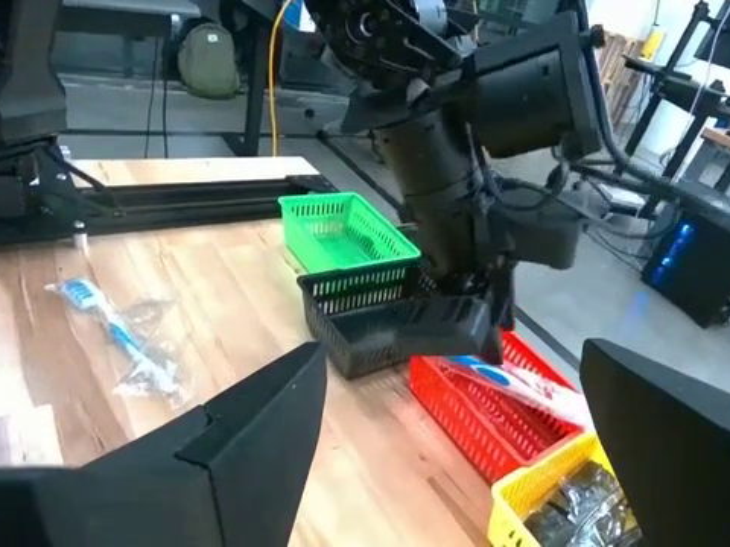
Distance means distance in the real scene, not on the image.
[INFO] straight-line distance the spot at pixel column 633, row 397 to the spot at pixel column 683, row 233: 2.96 meters
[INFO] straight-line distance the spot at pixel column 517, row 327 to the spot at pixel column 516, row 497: 1.84 meters
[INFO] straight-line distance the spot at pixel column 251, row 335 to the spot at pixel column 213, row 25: 3.76 meters
